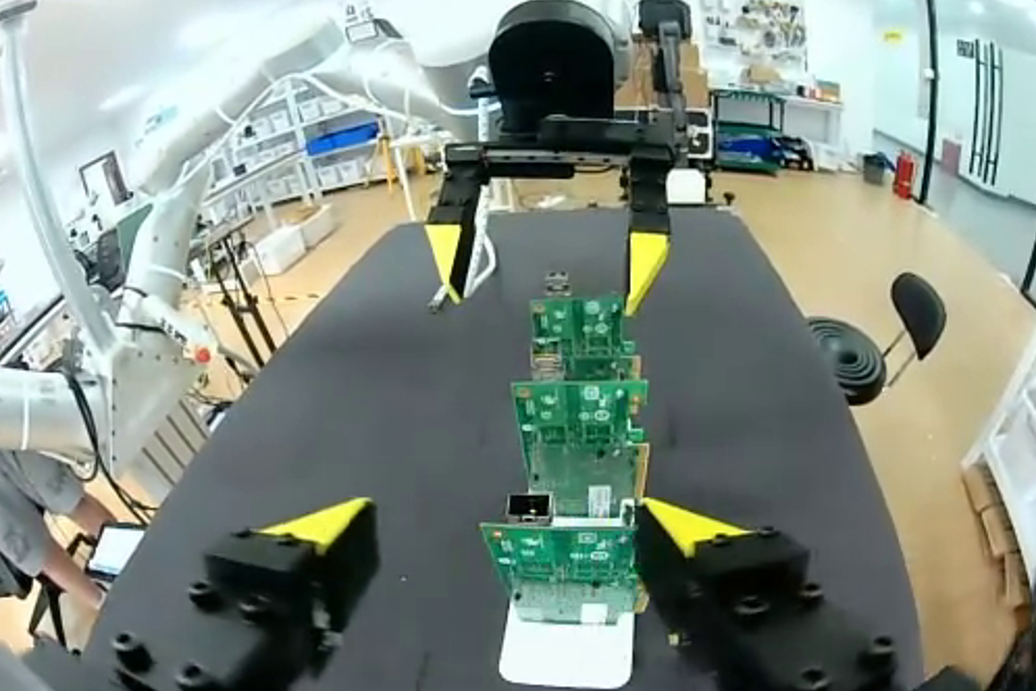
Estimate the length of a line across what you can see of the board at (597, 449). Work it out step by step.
True span ≈ 6.8 cm
Opposite edges: (523, 449), (648, 449)
Apparent span = 648 - 523 = 125 px
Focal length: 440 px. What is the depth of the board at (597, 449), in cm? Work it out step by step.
Distance = focal length · true span / apparent span = 440 · 6.8 / 125 = 23.9 cm
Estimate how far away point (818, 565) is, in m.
0.229
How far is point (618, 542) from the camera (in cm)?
14.7
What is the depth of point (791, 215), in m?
2.445
